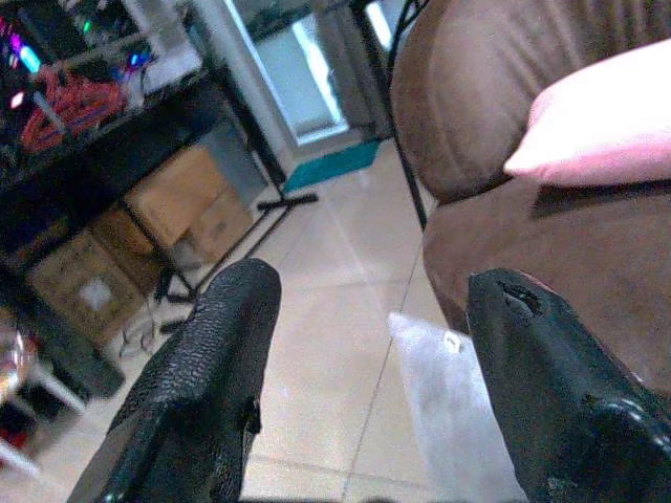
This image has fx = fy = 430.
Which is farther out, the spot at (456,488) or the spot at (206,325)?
the spot at (456,488)

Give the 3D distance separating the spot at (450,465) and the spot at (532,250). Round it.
27 cm

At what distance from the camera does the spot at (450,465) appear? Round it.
48 cm

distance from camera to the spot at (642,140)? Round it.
45 cm

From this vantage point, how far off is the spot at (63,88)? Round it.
127 cm

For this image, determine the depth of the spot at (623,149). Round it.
46 cm

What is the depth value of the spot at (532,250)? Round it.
52 cm

